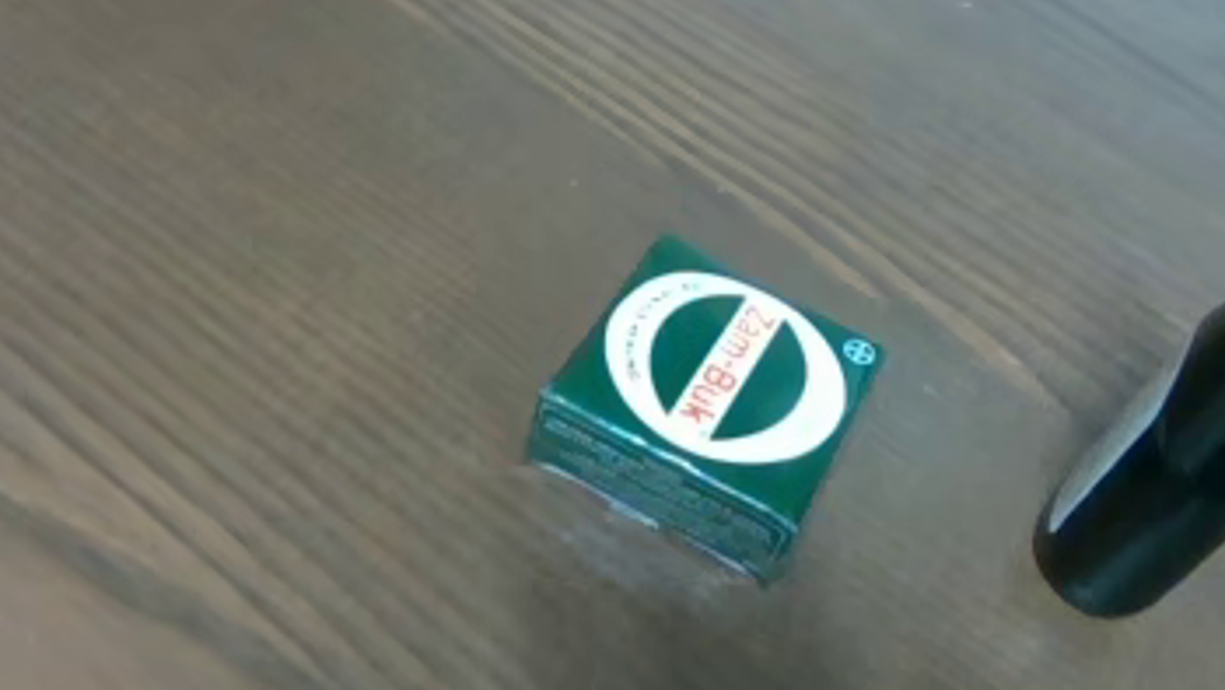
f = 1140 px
In camera terms, the target is the dark bottle at (1216, 432): what left/right, up/down and forward/back move should the small green box at (705, 394) make to get there?
[A] left by 10.5 centimetres, down by 0.9 centimetres, back by 1.8 centimetres [B] right by 10.5 centimetres, down by 0.9 centimetres, back by 1.8 centimetres
[B]
I need to know whether the small green box at (705, 394) is too wide for fingers that open to 3 centimetres. Is it?
[A] No [B] Yes
[B]
